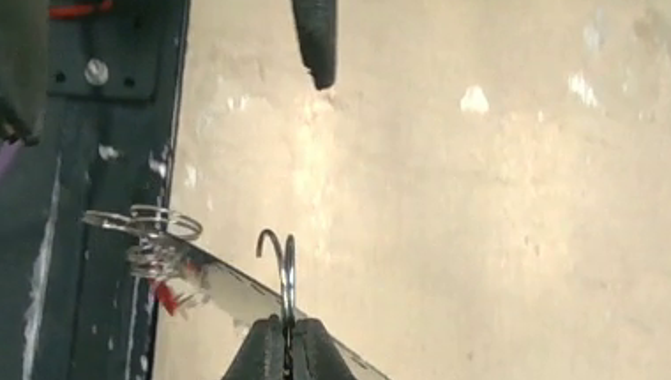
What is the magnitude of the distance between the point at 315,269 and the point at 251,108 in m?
0.103

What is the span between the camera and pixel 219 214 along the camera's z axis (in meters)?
0.439

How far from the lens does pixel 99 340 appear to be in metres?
0.410

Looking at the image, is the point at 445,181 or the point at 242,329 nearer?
the point at 242,329

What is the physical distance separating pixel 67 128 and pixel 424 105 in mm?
212

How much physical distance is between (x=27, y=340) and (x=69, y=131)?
0.119 metres

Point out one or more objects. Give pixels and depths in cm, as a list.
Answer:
- red tag (165,296): 41.7 cm

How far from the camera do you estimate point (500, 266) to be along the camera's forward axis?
0.449 meters

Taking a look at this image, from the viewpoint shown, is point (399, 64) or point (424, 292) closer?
point (424, 292)

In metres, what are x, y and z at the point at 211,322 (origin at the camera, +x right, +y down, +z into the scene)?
(-0.069, 0.073, 0.423)

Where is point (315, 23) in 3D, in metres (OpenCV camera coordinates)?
(-0.003, -0.021, 0.096)

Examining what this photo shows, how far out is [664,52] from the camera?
1.632 ft

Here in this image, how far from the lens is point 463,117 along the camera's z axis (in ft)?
1.543

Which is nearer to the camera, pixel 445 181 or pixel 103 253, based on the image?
pixel 103 253

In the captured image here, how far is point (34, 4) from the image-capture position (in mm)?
117

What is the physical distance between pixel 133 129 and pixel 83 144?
0.096 ft

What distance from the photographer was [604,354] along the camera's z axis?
0.442m

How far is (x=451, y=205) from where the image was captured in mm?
455
